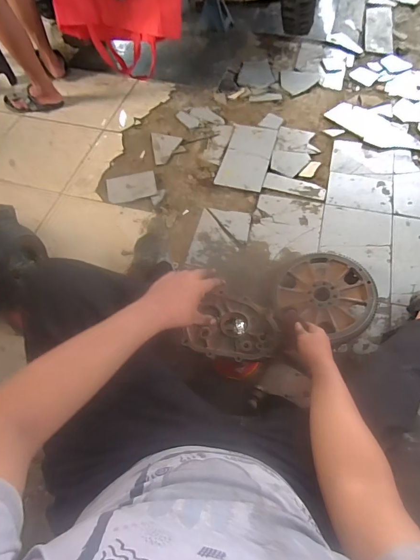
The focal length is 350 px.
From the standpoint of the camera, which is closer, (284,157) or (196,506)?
(196,506)

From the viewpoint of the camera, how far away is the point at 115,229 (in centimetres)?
127.1

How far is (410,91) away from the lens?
1.659 m

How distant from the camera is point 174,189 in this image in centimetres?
137.9

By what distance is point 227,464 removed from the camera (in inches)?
16.06

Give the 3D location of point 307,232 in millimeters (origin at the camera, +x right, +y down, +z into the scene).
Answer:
(341, -156, 1243)

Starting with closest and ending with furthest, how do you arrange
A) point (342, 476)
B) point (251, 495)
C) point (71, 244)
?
1. point (251, 495)
2. point (342, 476)
3. point (71, 244)

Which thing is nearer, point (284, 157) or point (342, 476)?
point (342, 476)

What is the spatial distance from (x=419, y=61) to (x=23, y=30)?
5.588ft

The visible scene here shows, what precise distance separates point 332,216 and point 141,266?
0.713 m

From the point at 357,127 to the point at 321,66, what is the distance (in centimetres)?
44.6

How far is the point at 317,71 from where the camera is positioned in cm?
175.0

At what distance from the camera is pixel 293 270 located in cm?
108.2

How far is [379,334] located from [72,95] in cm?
155.4

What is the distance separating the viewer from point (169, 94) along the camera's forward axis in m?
1.664

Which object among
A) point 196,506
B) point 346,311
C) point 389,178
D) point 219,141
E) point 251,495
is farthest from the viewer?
point 219,141

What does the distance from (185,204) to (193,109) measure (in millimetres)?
520

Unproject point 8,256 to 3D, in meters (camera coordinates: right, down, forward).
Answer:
(-0.436, -0.045, 0.801)

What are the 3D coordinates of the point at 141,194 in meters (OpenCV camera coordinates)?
(-0.250, -0.304, 1.371)

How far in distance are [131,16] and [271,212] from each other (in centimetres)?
87.1

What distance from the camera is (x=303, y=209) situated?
1.310 meters

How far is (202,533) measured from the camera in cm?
27.2

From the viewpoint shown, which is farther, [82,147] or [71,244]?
[82,147]
